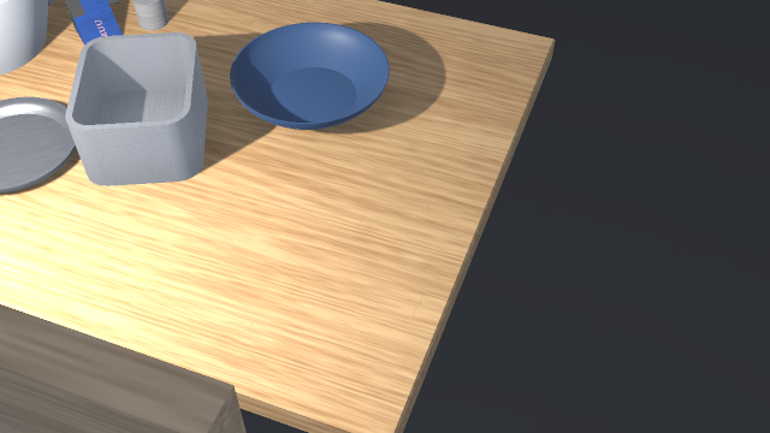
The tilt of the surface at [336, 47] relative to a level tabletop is 42 degrees.
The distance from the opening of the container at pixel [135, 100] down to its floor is 7 centimeters.
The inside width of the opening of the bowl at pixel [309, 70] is 16 centimeters.
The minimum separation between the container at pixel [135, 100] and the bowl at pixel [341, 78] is 3 centimeters.
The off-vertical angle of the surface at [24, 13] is 11 degrees.
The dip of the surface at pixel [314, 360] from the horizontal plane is 0 degrees.
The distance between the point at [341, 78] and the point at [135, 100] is 22 centimeters.
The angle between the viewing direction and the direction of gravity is 41 degrees.
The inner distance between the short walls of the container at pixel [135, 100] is 13 centimeters.
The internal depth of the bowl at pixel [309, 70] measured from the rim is 3 centimeters.
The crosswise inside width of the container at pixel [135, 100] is 10 centimeters.
